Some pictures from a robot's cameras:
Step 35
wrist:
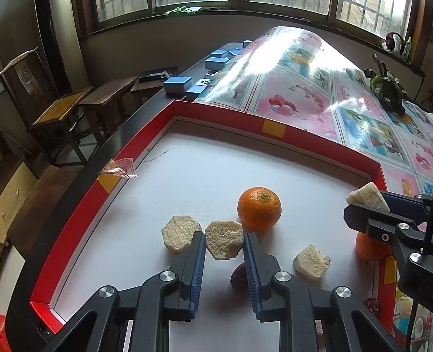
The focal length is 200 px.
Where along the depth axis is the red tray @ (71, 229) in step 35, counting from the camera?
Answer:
Close to 5.0 inches.
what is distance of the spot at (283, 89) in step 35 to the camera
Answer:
Looks like 11.7 inches.
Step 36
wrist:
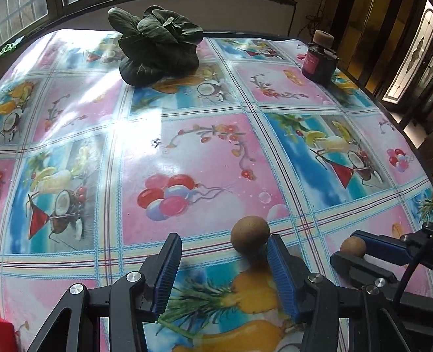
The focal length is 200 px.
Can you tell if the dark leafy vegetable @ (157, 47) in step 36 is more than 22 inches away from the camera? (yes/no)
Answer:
No.
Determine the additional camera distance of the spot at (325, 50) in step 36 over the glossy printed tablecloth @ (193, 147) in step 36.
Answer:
The spot at (325, 50) in step 36 is 3.1 inches farther back.
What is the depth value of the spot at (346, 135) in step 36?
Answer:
I'd say 8.4 inches.
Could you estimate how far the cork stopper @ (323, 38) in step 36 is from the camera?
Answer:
The camera is 9.4 inches from the cork stopper @ (323, 38) in step 36.
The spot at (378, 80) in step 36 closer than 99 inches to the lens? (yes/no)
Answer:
Yes.
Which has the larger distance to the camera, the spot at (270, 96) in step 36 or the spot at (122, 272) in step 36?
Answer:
The spot at (270, 96) in step 36 lies farther out.
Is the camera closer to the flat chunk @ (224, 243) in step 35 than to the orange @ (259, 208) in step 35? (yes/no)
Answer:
Yes.
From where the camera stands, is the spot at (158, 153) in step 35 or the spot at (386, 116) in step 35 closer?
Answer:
Pretty sure it's the spot at (158, 153) in step 35.
